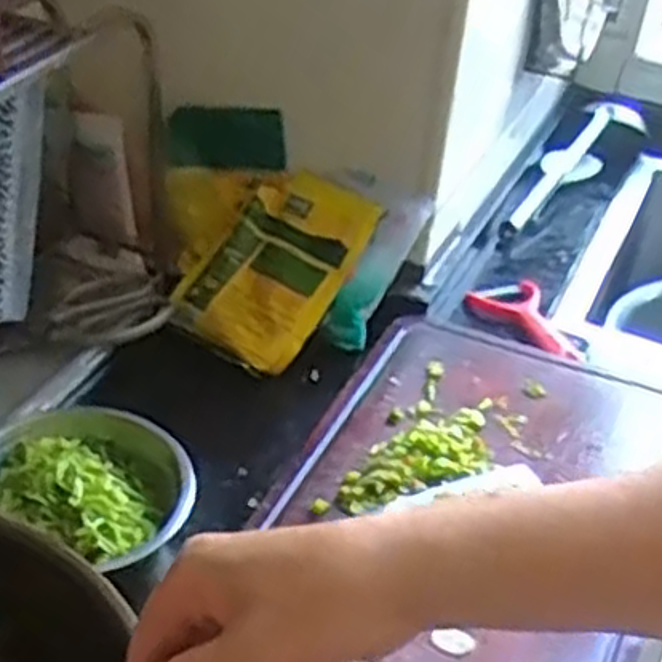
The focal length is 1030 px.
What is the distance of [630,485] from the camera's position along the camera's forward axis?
15.10 inches

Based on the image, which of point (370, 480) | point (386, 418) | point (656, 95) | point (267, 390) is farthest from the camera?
point (656, 95)

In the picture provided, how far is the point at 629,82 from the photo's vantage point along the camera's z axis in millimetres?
1353

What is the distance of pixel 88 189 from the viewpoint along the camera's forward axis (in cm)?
92.1

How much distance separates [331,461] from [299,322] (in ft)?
0.522

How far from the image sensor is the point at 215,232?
96.4 centimetres

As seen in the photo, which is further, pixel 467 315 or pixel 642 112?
pixel 642 112

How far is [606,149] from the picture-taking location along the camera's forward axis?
49.70 inches

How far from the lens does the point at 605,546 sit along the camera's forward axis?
0.377 metres

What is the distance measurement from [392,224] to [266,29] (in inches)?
10.54

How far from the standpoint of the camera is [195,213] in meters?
0.961

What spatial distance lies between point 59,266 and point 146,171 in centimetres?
12.7

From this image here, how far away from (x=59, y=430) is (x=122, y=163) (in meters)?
0.271

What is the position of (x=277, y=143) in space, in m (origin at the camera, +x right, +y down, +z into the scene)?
(-0.050, -0.171, 0.969)

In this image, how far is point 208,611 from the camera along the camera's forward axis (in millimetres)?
383

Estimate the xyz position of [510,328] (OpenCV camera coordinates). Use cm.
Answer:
(16.2, -0.1, 95.5)

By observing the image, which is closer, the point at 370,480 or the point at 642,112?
the point at 370,480

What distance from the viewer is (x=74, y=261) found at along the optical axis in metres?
0.948

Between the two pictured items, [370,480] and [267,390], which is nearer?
[370,480]

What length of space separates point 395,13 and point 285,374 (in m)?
0.334

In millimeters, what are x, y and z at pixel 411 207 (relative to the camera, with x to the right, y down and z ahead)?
(67, -103, 894)

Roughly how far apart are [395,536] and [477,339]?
56.6 centimetres

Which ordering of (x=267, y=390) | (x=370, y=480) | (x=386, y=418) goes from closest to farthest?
(x=370, y=480), (x=386, y=418), (x=267, y=390)
